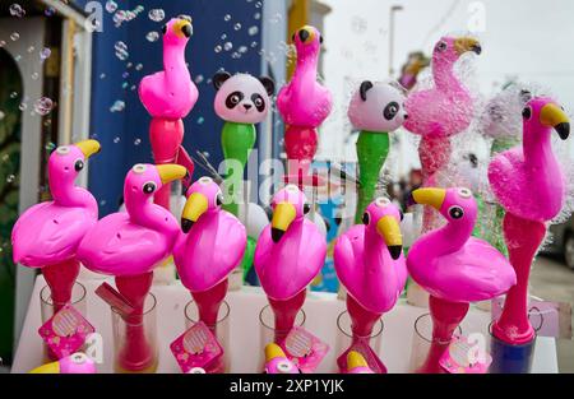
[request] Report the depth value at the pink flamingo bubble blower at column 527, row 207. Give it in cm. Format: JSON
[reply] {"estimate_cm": 96.8}
